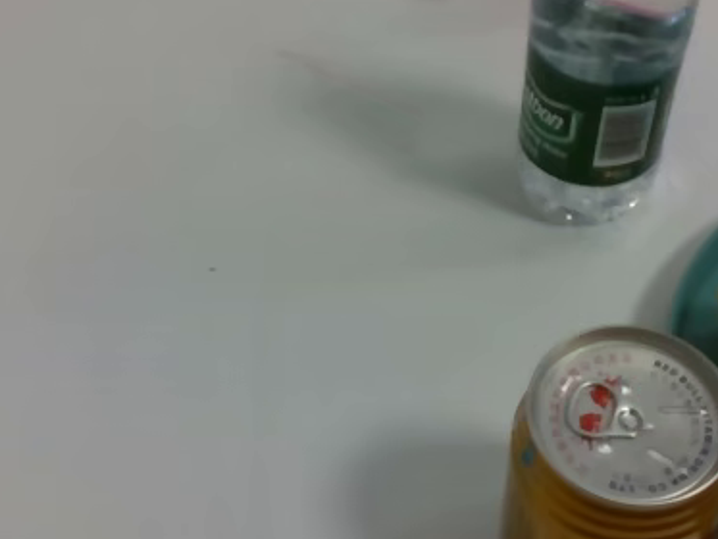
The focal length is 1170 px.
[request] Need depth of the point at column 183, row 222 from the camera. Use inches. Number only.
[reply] 20.4
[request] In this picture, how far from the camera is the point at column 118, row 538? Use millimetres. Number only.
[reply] 417
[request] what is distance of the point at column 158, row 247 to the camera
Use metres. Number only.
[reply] 0.510
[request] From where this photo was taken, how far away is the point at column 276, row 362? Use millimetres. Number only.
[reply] 465
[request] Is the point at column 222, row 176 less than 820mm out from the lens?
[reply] yep
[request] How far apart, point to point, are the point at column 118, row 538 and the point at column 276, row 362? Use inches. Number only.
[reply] 3.6
